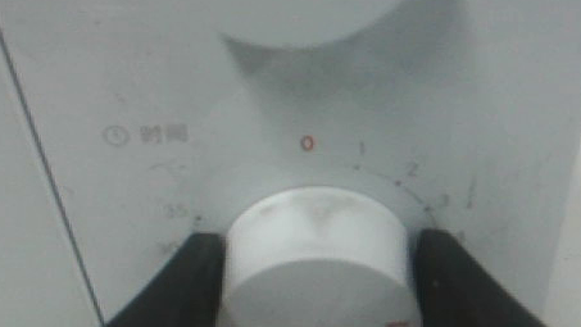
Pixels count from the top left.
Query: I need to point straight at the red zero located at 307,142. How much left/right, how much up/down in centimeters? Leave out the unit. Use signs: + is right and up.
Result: [-0.1, +2.7]
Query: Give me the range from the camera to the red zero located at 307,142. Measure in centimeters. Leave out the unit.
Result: 11.1
